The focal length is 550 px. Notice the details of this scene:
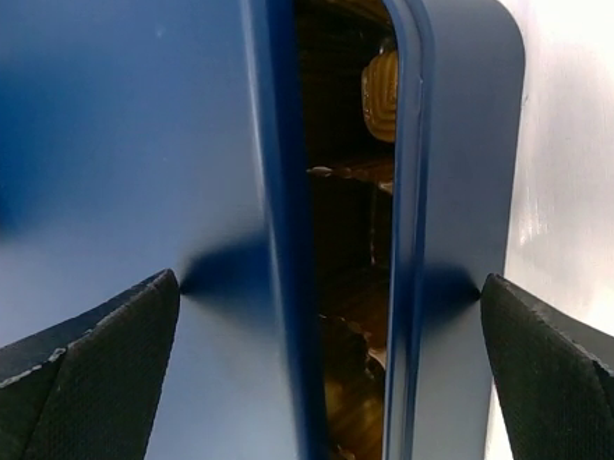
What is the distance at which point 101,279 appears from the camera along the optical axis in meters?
0.18

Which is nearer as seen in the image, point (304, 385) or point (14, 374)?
point (14, 374)

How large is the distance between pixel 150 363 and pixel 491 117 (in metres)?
0.10

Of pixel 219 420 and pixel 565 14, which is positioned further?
pixel 219 420

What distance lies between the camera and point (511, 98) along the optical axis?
0.473 feet

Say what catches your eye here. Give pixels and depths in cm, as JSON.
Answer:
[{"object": "dark blue tin", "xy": [455, 237], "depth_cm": 13.0}]

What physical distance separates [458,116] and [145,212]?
3.47 inches

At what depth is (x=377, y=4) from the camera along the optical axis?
4.78 inches

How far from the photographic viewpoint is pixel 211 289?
0.14m

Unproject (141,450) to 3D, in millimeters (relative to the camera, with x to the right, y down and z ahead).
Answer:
(-37, 50, 126)

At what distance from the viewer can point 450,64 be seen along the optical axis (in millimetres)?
115

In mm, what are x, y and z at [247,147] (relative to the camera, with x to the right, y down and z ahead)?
(-13, -19, 124)

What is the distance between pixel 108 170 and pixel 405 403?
0.344 ft

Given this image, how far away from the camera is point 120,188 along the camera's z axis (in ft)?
0.52

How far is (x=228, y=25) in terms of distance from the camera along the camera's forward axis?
0.12 meters

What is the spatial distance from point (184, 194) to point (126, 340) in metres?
0.04

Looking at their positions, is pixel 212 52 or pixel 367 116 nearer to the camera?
pixel 212 52

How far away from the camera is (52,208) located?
0.617 ft
